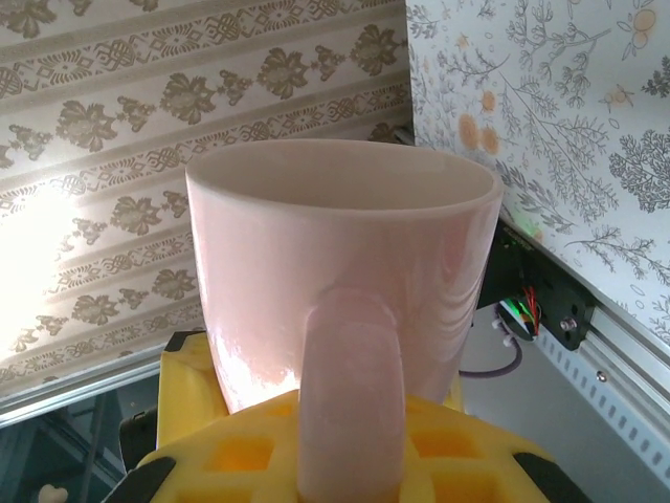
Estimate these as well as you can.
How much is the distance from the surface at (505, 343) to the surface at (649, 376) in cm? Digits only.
19.7
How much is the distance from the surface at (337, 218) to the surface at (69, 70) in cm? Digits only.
57.4
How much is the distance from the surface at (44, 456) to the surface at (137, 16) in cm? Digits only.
390.0
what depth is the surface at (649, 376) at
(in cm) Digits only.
30.6
